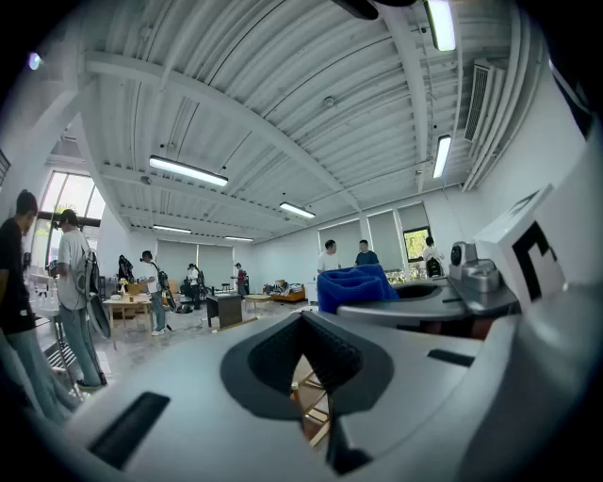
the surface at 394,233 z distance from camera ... 12.0 feet.
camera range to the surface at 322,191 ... 10.7 feet.
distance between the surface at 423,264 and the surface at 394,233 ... 3.8 feet.
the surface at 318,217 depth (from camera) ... 15.9 feet.
